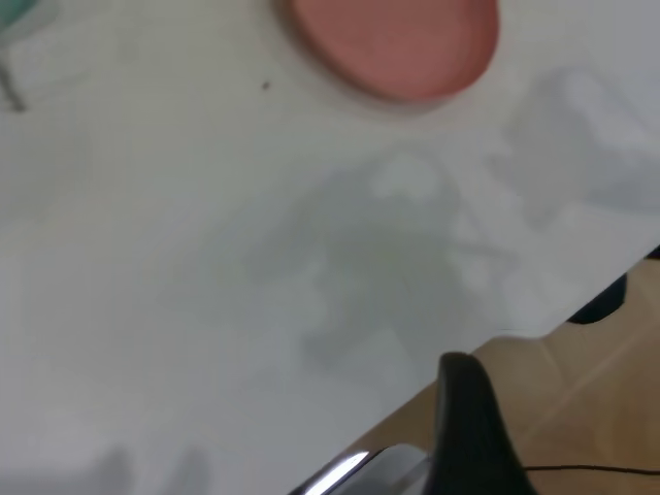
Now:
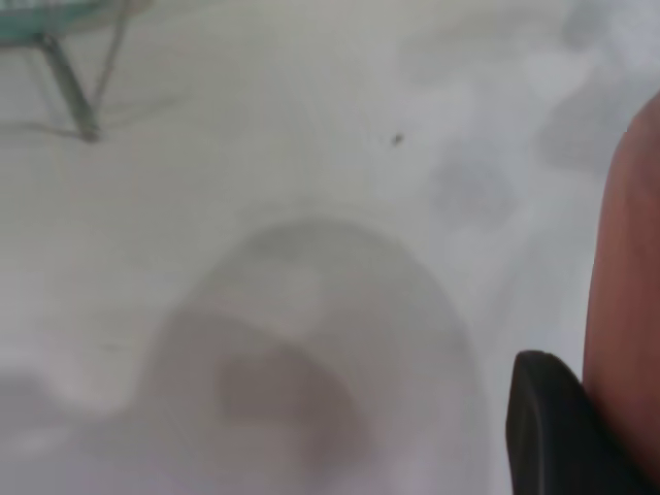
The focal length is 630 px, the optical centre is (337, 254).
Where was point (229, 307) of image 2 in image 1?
[109, 284]
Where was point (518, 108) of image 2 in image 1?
[310, 141]
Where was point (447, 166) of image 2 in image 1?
[259, 183]
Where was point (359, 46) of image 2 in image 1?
[184, 115]
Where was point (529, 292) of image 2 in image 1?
[334, 261]
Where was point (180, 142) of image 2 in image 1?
[66, 186]
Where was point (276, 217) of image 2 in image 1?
[137, 225]
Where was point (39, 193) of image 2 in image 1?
out of view
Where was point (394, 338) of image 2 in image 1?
[231, 297]
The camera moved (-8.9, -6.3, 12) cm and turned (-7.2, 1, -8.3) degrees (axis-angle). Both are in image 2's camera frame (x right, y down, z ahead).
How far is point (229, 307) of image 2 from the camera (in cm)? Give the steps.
Same point in image 1: (109, 284)
Lens distortion: small
Corrected for the turn = (109, 284) rotated by (7.2, -1, 8.3) degrees = (99, 170)
Shift in y = 170 − 307 = -137 px
Pixels from centre = 170 − 254 = -84 px
Depth = (focal length × move down − pixels from centre × move ahead) / shift = (630 × (-6.3) − (-84) × 12) / (-137) = (-3969 − (-1008)) / (-137) = -2961 / (-137) = 21.6 cm
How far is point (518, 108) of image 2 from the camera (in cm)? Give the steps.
Same point in image 1: (310, 141)
Lens distortion: small
Corrected for the turn = (310, 141) rotated by (7.2, -1, 8.3) degrees = (321, 53)
Shift in x = 321 − 518 = -197 px
Pixels from centre = 321 − 337 = -16 px
Depth = (focal length × move right − pixels from centre × move ahead) / shift = (630 × (-8.9) − (-16) × 12) / (-197) = (-5607 − (-192)) / (-197) = -5415 / (-197) = 27.5 cm
